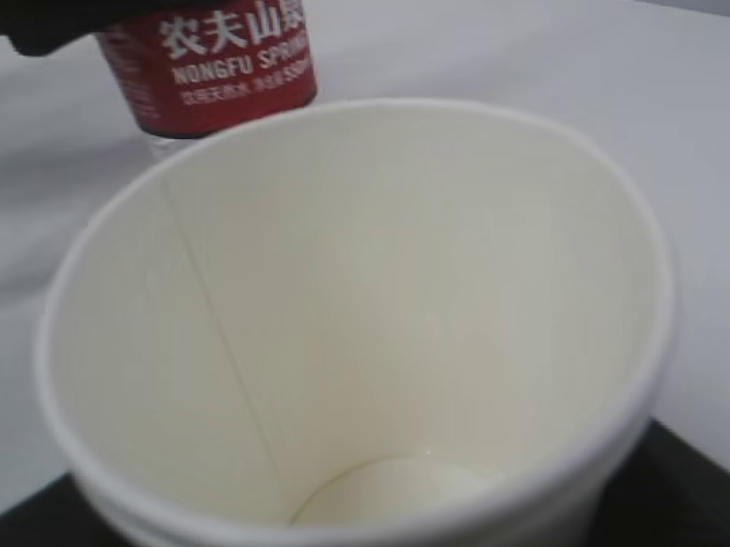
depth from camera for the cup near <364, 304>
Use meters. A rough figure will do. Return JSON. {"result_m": 0.13}
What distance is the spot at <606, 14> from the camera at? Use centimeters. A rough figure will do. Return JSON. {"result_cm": 39}
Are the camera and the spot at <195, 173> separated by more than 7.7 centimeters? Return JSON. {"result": true}
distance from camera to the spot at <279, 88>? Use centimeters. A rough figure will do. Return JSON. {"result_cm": 23}
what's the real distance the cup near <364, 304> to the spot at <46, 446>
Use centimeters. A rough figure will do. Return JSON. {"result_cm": 11}
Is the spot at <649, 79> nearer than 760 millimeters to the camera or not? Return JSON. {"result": true}
